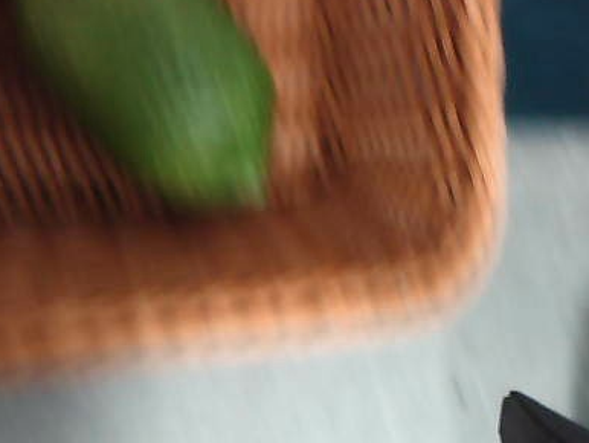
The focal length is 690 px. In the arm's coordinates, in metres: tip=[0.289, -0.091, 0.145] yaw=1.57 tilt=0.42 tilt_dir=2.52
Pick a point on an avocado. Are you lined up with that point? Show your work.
Avocado: at (148, 55)
Going straight down, the gripper lands at: (193, 355)
Error right in the image: about -0.011 m
Error up in the image: about 0.077 m
Image right, in the arm's axes = (cos(yaw), sin(yaw)) = (cos(1.57), sin(1.57)) = (0.001, 1.000)
Image up, in the arm's axes = (-sin(yaw), cos(yaw)) = (-1.000, 0.001)
Move = error right * image right + error up * image up = -0.011 * (0.001, 1.000) + 0.077 * (-1.000, 0.001) = (-0.077, -0.011) m
Target = tip + move = (0.289, -0.091) + (-0.077, -0.011) = (0.212, -0.102) m
Length of the move = sqrt((-0.077)^2 + (-0.011)^2) = 0.078 m
Lined up (within 0.02 m)? 0.078 >= 0.02, so no
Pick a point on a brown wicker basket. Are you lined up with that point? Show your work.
Brown wicker basket: at (359, 249)
Going straight down, the gripper lands at: (193, 355)
Error right in the image: about 0.053 m
Error up in the image: about 0.027 m
Image right, in the arm's axes = (cos(yaw), sin(yaw)) = (cos(1.57), sin(1.57)) = (0.001, 1.000)
Image up, in the arm's axes = (-sin(yaw), cos(yaw)) = (-1.000, 0.001)
Move = error right * image right + error up * image up = 0.053 * (0.001, 1.000) + 0.027 * (-1.000, 0.001) = (-0.027, 0.053) m
Target = tip + move = (0.289, -0.091) + (-0.027, 0.053) = (0.262, -0.038) m
Length of the move = sqrt((-0.027)^2 + 0.053^2) = 0.059 m
Lined up (within 0.02 m)? 0.059 >= 0.02, so no
